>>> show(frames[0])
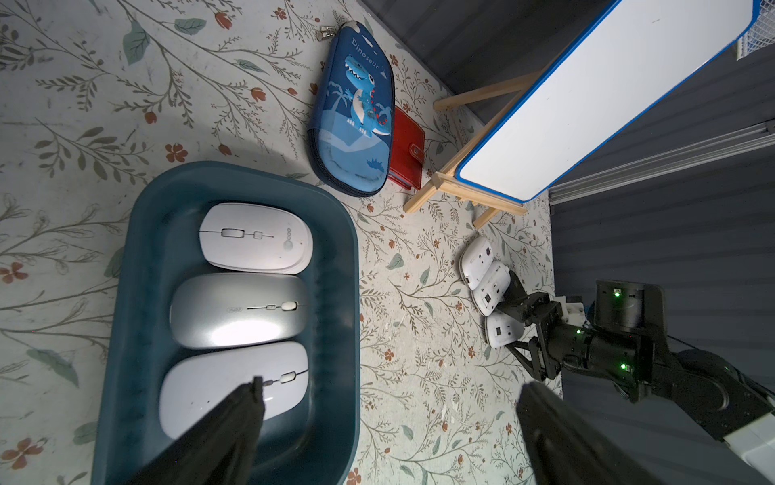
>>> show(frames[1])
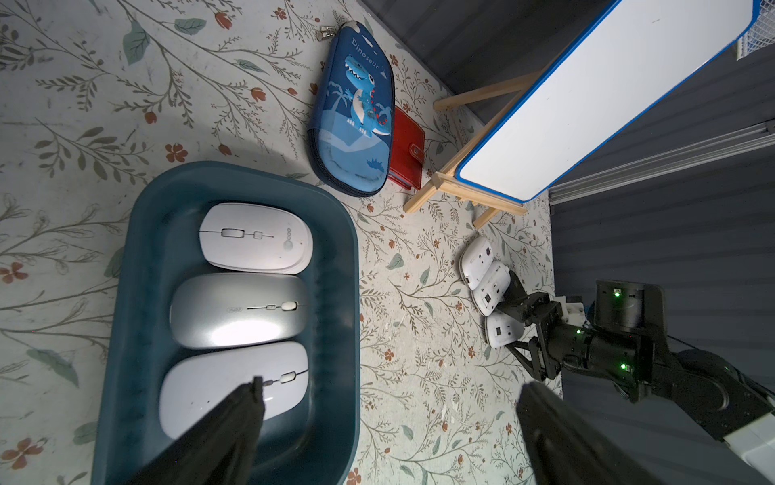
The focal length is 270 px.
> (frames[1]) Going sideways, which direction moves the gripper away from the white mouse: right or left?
right
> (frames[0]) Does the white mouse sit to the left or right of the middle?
left
